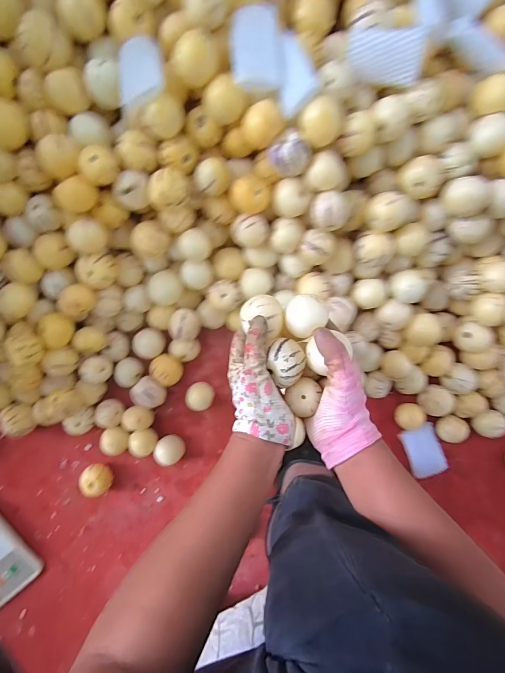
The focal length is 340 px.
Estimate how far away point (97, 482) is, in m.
0.564
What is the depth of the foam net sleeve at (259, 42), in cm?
39.8
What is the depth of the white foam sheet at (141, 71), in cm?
39.8
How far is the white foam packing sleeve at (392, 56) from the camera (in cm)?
40.1
